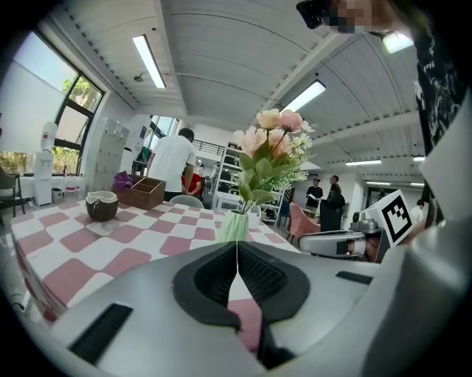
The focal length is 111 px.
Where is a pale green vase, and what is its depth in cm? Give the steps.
Location: (235, 227)
Edges: (221, 225), (248, 227)
Size in pixels = √((248 − 221)² + (227 − 225)²) = 27 px
True size ≈ 4.7 cm
Distance from the camera = focal length × true size ÷ size in pixels = 111 × 4.7 ÷ 27 = 19.3 cm
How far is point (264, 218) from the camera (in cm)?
310.8
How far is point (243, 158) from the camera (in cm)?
17.7
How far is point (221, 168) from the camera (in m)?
2.715
